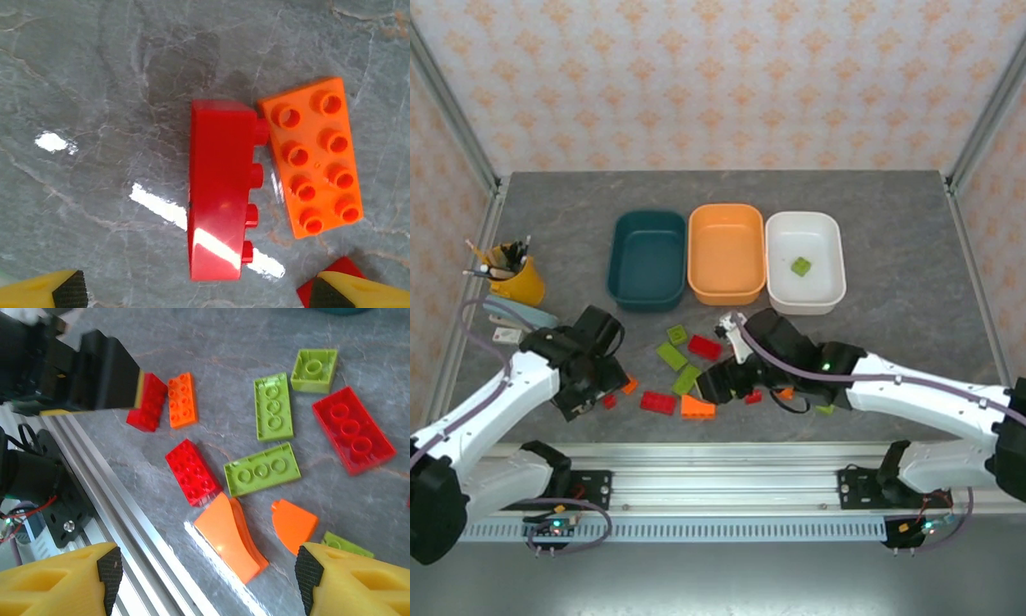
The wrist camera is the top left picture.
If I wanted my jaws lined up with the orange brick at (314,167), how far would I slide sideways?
It's 4.7 cm to the right.
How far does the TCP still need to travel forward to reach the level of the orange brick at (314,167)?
Looks like 4.6 cm.
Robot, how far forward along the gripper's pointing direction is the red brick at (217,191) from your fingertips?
About 2.1 cm along the axis.
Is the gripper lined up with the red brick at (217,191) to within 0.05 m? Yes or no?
yes
